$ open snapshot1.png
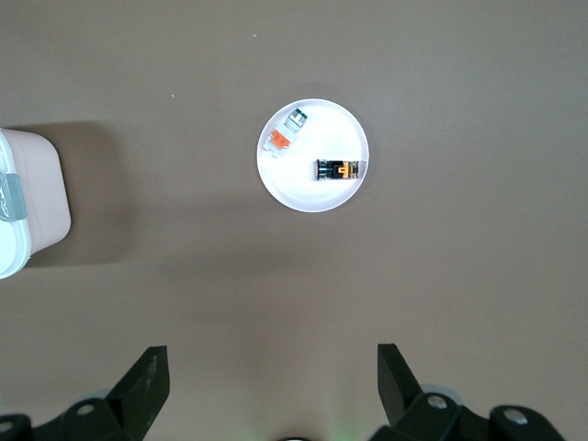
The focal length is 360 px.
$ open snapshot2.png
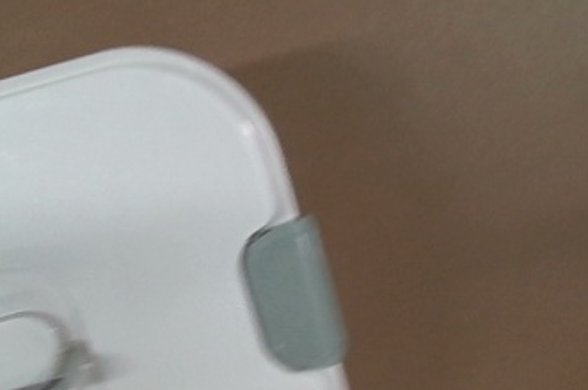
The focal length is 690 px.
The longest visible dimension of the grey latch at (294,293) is 64 mm.
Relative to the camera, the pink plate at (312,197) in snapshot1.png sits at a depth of 615 mm.
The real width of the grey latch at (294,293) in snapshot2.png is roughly 36 mm.
